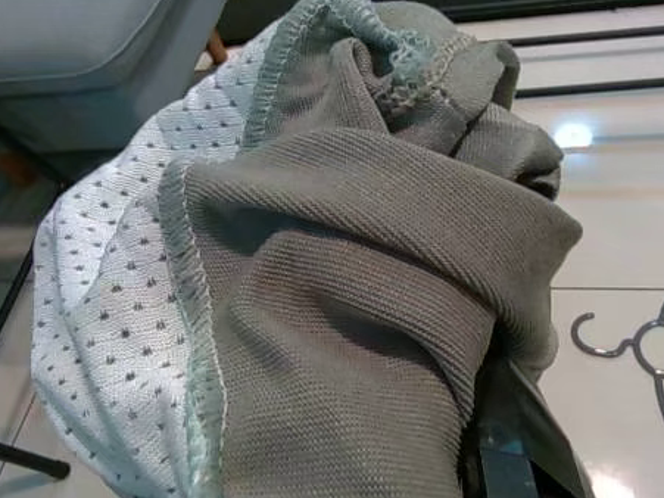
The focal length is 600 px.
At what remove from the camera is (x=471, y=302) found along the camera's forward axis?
0.261 feet

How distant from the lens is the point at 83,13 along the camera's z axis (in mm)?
836

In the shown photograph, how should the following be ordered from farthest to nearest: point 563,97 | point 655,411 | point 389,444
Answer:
1. point 563,97
2. point 655,411
3. point 389,444

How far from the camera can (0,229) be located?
45.33 inches

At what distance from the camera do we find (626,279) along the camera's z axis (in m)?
0.779

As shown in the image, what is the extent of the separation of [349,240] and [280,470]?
0.116ft

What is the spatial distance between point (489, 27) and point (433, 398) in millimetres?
1164

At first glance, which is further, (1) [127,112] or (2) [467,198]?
(1) [127,112]

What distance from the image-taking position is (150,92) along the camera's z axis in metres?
0.919

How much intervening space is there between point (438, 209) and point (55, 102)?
3.055 ft

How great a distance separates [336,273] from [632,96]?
100.6 cm

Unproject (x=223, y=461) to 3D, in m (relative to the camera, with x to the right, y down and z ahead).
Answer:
(-0.014, 0.027, 0.077)

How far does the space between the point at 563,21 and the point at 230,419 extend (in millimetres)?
1168

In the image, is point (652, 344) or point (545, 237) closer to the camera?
point (545, 237)

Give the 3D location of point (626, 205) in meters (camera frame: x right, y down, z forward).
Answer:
(0.424, -0.062, 0.838)

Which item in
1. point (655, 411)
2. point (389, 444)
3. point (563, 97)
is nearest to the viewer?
point (389, 444)

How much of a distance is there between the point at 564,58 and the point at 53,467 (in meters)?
1.021

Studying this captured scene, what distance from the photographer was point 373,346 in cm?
7.9

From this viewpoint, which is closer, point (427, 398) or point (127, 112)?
point (427, 398)

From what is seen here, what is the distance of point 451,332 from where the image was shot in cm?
7.7

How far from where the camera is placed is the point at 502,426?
0.255ft

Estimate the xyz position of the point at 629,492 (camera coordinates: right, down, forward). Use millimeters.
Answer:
(329, 269, 645)

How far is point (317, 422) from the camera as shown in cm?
7.3
